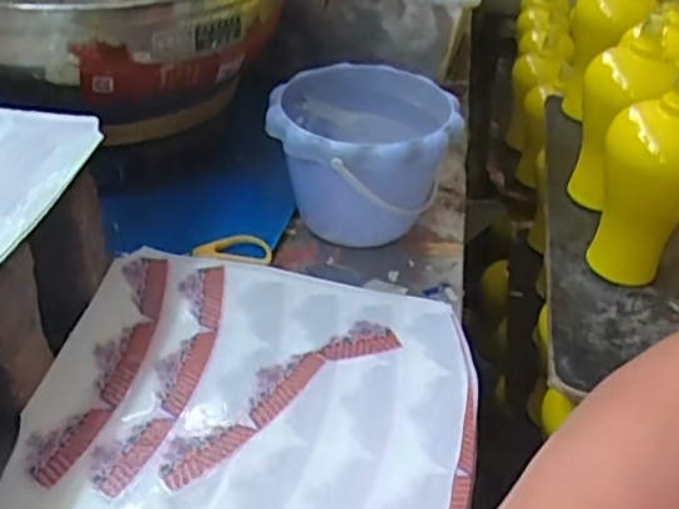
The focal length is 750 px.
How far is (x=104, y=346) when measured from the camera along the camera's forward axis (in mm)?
533

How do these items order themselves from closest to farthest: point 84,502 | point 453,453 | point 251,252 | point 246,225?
point 84,502
point 453,453
point 251,252
point 246,225

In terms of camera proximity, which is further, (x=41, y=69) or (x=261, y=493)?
(x=41, y=69)

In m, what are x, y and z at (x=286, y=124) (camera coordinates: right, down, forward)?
(-0.040, -0.100, 0.577)

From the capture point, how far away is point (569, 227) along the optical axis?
81.7 centimetres

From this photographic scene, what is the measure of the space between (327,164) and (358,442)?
208mm

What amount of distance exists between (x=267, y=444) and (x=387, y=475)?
7.8cm

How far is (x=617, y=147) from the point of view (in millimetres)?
653

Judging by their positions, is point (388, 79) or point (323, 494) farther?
point (388, 79)

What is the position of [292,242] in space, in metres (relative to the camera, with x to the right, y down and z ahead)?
(-0.040, -0.010, 0.650)

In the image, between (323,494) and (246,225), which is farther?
(246,225)

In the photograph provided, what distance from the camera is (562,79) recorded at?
1.288 m

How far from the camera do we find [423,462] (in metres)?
0.476

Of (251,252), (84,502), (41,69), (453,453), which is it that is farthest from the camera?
(251,252)

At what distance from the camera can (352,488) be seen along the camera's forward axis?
450mm

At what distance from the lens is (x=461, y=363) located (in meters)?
0.549

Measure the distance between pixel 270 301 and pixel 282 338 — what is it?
37mm

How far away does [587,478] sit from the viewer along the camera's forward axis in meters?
0.287

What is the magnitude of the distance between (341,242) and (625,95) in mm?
332

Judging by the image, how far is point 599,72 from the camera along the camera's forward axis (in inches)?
30.71

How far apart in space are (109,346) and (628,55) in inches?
23.17

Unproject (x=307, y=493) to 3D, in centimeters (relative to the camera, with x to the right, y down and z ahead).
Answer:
(-1.9, 14.1, 44.6)
